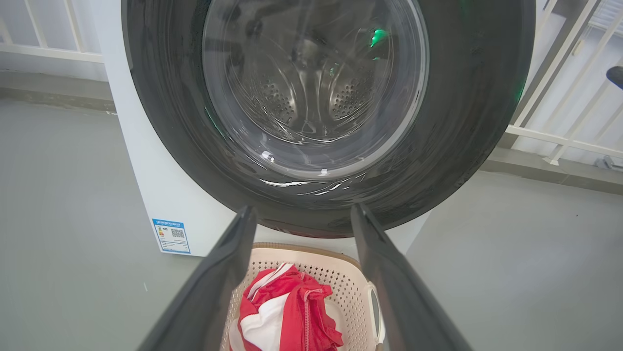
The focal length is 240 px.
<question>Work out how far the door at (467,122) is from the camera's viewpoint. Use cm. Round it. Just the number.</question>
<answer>34</answer>
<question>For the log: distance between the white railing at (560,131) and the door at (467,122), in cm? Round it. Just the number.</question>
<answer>162</answer>
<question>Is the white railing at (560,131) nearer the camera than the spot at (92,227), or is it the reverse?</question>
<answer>spot at (92,227)</answer>
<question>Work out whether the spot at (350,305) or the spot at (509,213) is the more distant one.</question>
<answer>spot at (509,213)</answer>
